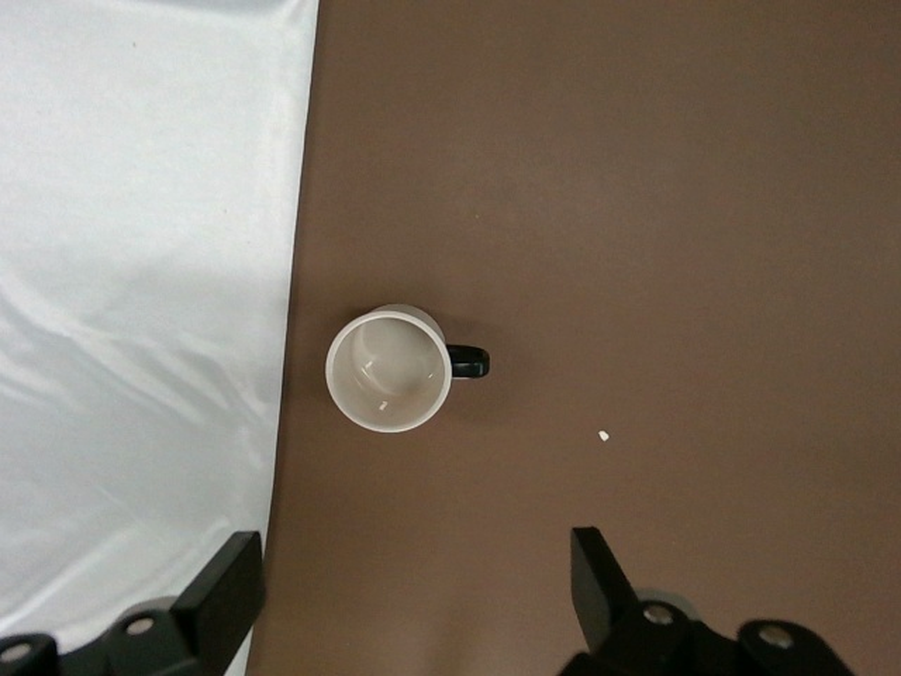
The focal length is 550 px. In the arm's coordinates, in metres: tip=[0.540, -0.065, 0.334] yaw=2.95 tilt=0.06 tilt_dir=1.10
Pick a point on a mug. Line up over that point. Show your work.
Mug: pixel (392, 366)
Where the gripper would land: (441, 364)
Offset right in the picture ≈ -0.047 m
Offset up in the picture ≈ -0.020 m
Picture right, in the arm's axes = (cos(yaw), sin(yaw)) = (cos(2.95), sin(2.95)) = (-0.982, 0.190)
Picture up, in the arm's axes = (-sin(yaw), cos(yaw)) = (-0.190, -0.982)
Move = offset right × picture right + offset up × picture up = -0.047 × (-0.982, 0.190) + (-0.020) × (-0.190, -0.982) = (0.050, 0.011) m
New position = tip + move = (0.540, -0.065) + (0.050, 0.011) = (0.590, -0.054) m
Length of the move = √(0.050² + 0.011²) = 0.051 m
Lined up already (within 0.02 m)? 0.051 ≥ 0.02, so no
